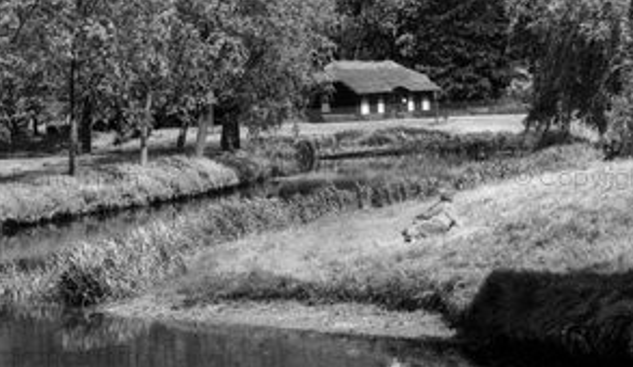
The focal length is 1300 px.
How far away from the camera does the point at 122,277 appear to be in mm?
33397

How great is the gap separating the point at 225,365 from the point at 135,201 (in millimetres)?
34042

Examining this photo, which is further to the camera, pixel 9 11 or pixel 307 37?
pixel 307 37

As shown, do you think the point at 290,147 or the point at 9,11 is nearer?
the point at 9,11

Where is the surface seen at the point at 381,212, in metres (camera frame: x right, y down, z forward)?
(1.88, 0.85, 37.62)

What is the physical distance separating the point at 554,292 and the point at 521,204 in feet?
30.6

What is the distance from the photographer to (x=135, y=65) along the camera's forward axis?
209 ft

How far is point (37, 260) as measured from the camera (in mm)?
40375

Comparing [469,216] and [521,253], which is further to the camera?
[469,216]

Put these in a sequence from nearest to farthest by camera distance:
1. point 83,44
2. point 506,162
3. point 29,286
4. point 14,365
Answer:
point 14,365
point 29,286
point 506,162
point 83,44

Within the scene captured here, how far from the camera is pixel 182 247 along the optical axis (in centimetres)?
3626

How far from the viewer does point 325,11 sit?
75989 millimetres

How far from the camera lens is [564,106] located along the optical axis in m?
24.1

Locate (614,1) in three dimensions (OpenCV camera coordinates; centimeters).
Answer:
(464, -284, 2005)

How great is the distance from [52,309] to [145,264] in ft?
9.53

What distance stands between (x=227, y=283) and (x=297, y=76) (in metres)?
40.1

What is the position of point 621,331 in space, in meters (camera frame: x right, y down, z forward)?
(5.43, 2.64, 22.99)

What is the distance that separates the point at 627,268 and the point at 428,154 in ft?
147

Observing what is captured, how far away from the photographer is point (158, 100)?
69.3 m

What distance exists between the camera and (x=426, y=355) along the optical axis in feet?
83.0

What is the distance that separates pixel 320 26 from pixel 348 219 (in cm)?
4024

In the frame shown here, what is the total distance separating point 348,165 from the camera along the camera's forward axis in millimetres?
70291

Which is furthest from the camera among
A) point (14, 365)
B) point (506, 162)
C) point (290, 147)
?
point (290, 147)
